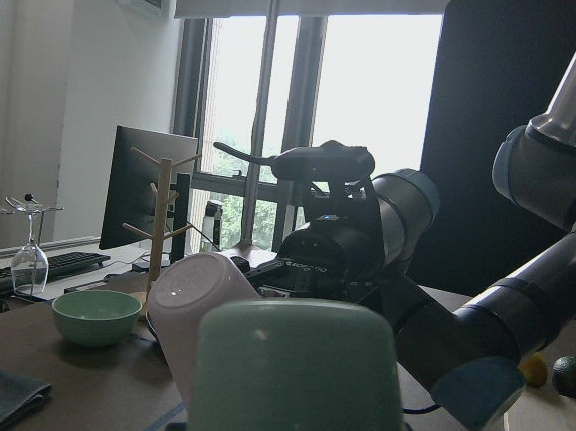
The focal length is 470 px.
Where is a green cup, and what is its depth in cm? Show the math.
Location: (302, 365)
Opposite edges: (196, 365), (396, 365)
Apparent size = 396 - 196 = 200 px
Physical size ≈ 5.1 cm
Depth = focal length × physical size / apparent size = 470 × 5.1 / 200 = 12.0 cm
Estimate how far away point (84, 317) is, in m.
0.76
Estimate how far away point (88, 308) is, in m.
0.77
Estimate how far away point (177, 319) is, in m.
0.28
